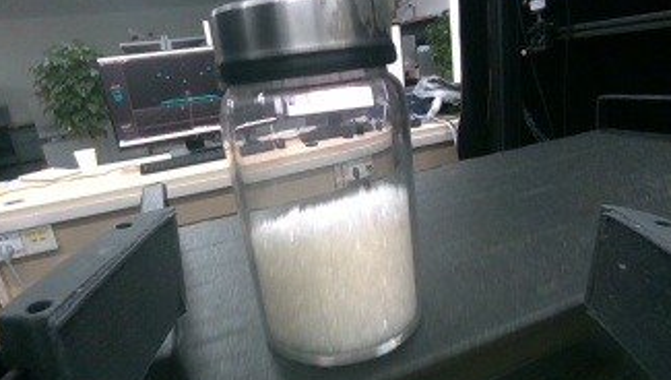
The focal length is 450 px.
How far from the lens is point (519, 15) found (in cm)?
117.4

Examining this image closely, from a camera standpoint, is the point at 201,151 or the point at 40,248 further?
the point at 201,151

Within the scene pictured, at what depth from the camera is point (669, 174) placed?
267 mm

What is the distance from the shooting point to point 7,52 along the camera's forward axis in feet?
17.903

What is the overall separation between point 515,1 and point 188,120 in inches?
47.96

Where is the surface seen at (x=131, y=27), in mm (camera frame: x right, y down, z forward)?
(-2619, -2082, 5810)

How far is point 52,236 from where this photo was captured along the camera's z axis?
1.320 meters

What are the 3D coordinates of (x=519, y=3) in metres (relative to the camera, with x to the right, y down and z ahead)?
(0.485, -0.493, 1.163)

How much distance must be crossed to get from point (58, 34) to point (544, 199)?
21.888ft

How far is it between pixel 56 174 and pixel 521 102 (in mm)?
1691

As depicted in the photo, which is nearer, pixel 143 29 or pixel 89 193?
pixel 89 193

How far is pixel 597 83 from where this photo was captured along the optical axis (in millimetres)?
1143

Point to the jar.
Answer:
(318,180)

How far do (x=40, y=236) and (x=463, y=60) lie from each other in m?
1.327

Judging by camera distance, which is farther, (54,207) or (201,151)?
(201,151)

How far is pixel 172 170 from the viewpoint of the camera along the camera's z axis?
152.3 centimetres

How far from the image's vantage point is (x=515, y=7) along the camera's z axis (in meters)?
1.166

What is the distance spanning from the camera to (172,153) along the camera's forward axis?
1.793 meters
